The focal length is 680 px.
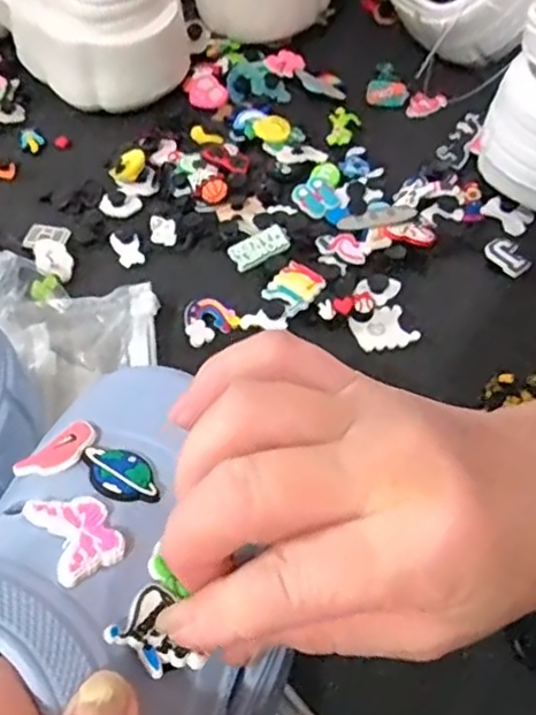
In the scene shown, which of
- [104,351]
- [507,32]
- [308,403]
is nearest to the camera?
[308,403]

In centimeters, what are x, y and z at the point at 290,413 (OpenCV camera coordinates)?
(0.6, 1.5, 17.5)

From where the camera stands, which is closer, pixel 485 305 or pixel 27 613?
pixel 27 613

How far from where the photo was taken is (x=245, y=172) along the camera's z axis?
443 millimetres

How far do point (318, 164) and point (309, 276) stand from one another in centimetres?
9.5

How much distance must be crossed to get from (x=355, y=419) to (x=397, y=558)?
0.128ft

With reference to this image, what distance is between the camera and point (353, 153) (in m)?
0.46

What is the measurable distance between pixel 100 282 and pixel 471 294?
21.1 cm

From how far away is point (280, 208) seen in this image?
426 millimetres

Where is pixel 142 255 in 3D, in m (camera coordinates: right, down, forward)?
(-0.075, -0.059, 0.409)

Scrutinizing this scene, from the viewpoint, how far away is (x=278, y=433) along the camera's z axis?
0.17 meters

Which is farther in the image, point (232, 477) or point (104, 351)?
point (104, 351)

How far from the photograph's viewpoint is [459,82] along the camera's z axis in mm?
569

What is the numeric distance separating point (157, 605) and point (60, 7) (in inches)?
16.25

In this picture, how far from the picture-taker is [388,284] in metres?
0.39

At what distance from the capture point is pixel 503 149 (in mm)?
389

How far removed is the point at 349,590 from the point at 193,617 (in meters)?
0.05

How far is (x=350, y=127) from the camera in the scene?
474 millimetres

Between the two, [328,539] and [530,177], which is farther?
[530,177]

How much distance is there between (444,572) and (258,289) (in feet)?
0.83

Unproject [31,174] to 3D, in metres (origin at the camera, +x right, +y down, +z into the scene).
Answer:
(-0.160, -0.121, 0.469)

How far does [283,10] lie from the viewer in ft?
1.69

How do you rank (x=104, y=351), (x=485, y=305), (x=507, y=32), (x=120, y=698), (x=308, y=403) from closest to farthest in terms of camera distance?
(x=120, y=698) < (x=308, y=403) < (x=104, y=351) < (x=485, y=305) < (x=507, y=32)
